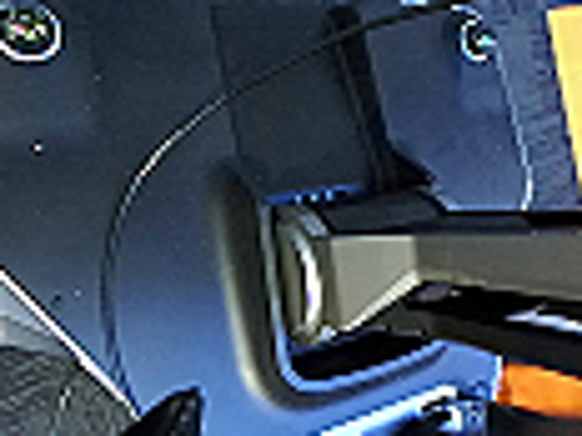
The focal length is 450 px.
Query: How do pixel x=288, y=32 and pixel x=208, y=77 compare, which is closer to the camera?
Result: pixel x=208, y=77
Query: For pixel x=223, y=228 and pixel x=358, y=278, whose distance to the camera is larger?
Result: pixel x=223, y=228
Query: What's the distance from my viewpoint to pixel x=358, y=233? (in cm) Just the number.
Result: 37.0
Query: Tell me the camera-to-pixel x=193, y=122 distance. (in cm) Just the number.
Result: 44.5
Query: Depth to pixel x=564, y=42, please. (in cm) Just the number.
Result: 121.8
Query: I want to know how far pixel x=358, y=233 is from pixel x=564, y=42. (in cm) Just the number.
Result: 116.9
